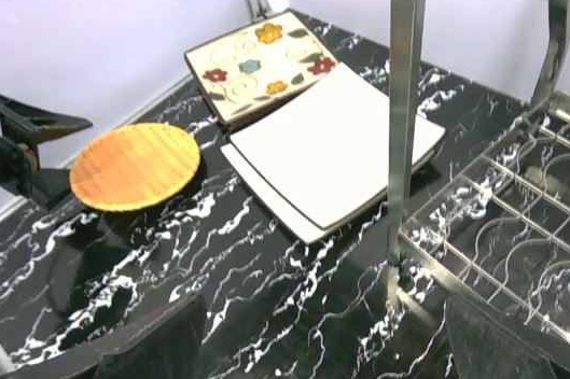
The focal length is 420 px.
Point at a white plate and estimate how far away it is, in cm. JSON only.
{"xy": [319, 149], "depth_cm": 56.4}
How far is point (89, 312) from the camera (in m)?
0.51
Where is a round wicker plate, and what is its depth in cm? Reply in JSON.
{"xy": [137, 165], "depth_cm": 61.9}
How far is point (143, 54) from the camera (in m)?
0.73
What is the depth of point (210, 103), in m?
0.64
